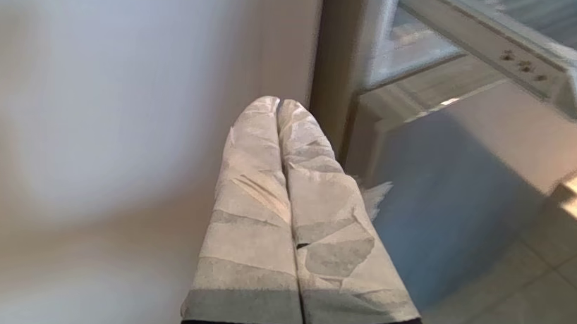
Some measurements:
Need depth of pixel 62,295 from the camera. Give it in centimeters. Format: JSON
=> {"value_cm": 54.0}
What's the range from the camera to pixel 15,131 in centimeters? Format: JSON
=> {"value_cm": 35.4}
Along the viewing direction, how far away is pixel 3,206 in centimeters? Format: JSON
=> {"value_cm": 39.8}
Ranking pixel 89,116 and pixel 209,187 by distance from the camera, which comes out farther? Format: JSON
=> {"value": "pixel 209,187"}
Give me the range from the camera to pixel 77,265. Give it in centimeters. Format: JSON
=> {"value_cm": 51.7}
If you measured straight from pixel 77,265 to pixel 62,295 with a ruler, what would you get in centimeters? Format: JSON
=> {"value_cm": 5.6}
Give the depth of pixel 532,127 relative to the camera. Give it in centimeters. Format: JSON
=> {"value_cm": 74.3}
